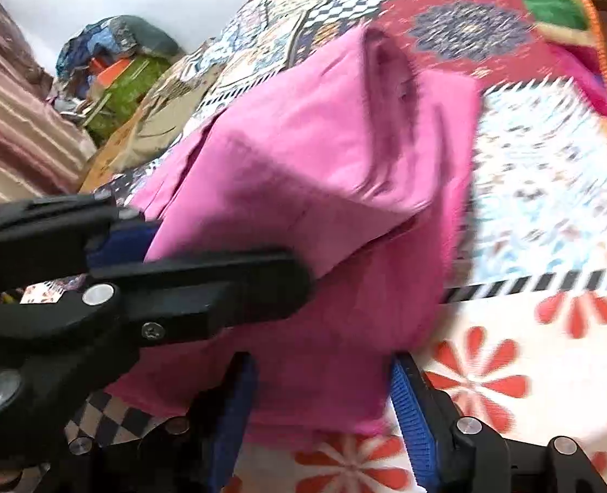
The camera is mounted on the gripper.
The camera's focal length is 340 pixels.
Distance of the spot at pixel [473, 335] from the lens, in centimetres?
10.8
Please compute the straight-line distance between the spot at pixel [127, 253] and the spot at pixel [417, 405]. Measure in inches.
3.6
